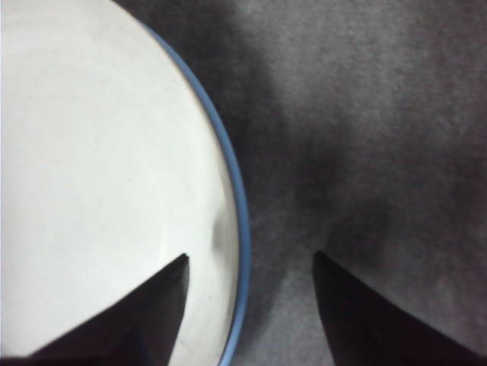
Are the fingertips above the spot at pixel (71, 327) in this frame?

yes

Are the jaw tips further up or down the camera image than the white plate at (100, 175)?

down

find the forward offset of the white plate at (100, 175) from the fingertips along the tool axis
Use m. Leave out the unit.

0.039

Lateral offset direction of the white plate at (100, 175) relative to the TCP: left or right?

left

